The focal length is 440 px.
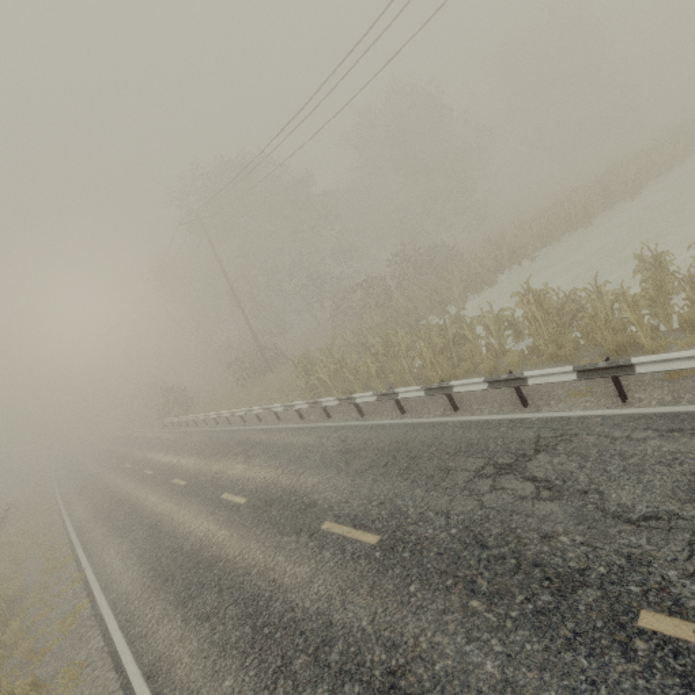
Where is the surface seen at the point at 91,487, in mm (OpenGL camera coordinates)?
(-14933, -8136, -27323)

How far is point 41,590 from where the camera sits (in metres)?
15.7

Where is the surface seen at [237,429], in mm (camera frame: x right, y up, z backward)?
(-5149, -3805, -21398)

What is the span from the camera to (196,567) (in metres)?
10.4

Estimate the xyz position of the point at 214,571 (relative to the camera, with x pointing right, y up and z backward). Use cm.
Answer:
(-277, -471, -975)

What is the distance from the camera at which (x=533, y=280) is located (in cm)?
2033

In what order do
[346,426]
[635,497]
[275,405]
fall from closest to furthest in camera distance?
[635,497]
[346,426]
[275,405]

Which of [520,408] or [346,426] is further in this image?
[346,426]

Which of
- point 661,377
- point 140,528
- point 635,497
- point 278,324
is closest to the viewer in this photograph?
point 635,497

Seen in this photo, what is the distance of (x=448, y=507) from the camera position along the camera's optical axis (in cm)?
727

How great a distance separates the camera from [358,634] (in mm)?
6008

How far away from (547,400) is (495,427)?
1.32 m

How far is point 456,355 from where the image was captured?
14.2m

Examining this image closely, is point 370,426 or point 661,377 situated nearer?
point 661,377

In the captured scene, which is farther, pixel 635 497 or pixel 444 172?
pixel 444 172

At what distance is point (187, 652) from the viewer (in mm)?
7877

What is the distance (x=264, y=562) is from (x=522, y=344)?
30.7ft

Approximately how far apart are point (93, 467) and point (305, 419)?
25.7 meters

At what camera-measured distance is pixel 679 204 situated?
19.3 meters

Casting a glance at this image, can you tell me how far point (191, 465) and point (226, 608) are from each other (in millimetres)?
11679

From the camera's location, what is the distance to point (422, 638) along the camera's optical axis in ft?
17.7
